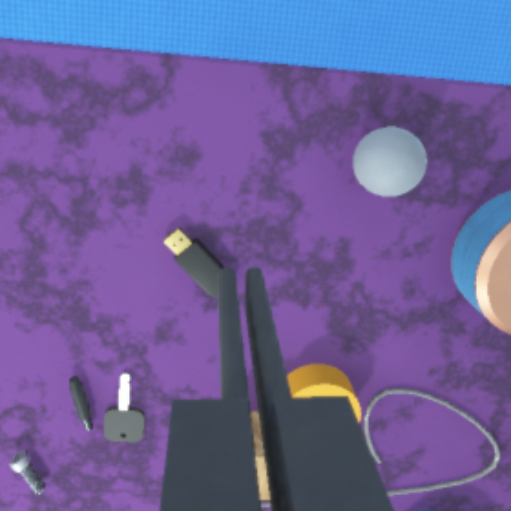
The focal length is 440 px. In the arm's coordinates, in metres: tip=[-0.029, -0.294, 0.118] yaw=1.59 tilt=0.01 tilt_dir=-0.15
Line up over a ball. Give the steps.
Ball: pixel (389, 161)
Going straight down, the gripper lands at: (230, 208)
Error right in the image ≈ 0.078 m
Error up in the image ≈ 0.037 m
Image right, in the arm's axes = (cos(yaw), sin(yaw)) = (cos(1.59), sin(1.59)) = (-0.019, 1.000)
Image up, in the arm's axes = (-sin(yaw), cos(yaw)) = (-1.000, -0.019)
Move = error right × image right + error up × image up = 0.078 × (-0.019, 1.000) + 0.037 × (-1.000, -0.019) = (-0.038, 0.077) m
Target = tip + move = (-0.029, -0.294) + (-0.038, 0.077) = (-0.067, -0.217) m
Length of the move = √((-0.038)² + 0.077²) = 0.086 m
Lined up before moving (within 0.02 m)? 0.086 ≥ 0.02, so no
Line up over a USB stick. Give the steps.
USB stick: pixel (196, 261)
Going straight down, the gripper lands at: (230, 208)
Error right in the image ≈ -0.021 m
Error up in the image ≈ -0.030 m
Image right, in the arm's axes = (cos(yaw), sin(yaw)) = (cos(1.59), sin(1.59)) = (-0.019, 1.000)
Image up, in the arm's axes = (-sin(yaw), cos(yaw)) = (-1.000, -0.019)
Move = error right × image right + error up × image up = -0.021 × (-0.019, 1.000) + (-0.030) × (-1.000, -0.019) = (0.030, -0.020) m
Target = tip + move = (-0.029, -0.294) + (0.030, -0.020) = (0.001, -0.314) m
Length of the move = √(0.030² + (-0.020)²) = 0.036 m
Lined up before moving (within 0.02 m)? 0.036 ≥ 0.02, so no
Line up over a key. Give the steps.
Key: pixel (125, 417)
Going straight down, the gripper lands at: (230, 208)
Error right in the image ≈ -0.072 m
Error up in the image ≈ -0.149 m
Image right, in the arm's axes = (cos(yaw), sin(yaw)) = (cos(1.59), sin(1.59)) = (-0.019, 1.000)
Image up, in the arm's axes = (-sin(yaw), cos(yaw)) = (-1.000, -0.019)
Move = error right × image right + error up × image up = -0.072 × (-0.019, 1.000) + (-0.149) × (-1.000, -0.019) = (0.150, -0.069) m
Target = tip + move = (-0.029, -0.294) + (0.150, -0.069) = (0.121, -0.363) m
Length of the move = √(0.150² + (-0.069)²) = 0.165 m
Lined up before moving (within 0.02 m)? 0.165 ≥ 0.02, so no
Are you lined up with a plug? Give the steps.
Plug: pixel (81, 402)
Going straight down, the gripper lands at: (230, 208)
Error right in the image ≈ -0.099 m
Error up in the image ≈ -0.130 m
Image right, in the arm's axes = (cos(yaw), sin(yaw)) = (cos(1.59), sin(1.59)) = (-0.019, 1.000)
Image up, in the arm's axes = (-sin(yaw), cos(yaw)) = (-1.000, -0.019)
Move = error right × image right + error up × image up = -0.099 × (-0.019, 1.000) + (-0.130) × (-1.000, -0.019) = (0.132, -0.097) m
Target = tip + move = (-0.029, -0.294) + (0.132, -0.097) = (0.103, -0.391) m
Length of the move = √(0.132² + (-0.097)²) = 0.164 m
Lined up (within 0.02 m)? 0.164 ≥ 0.02, so no
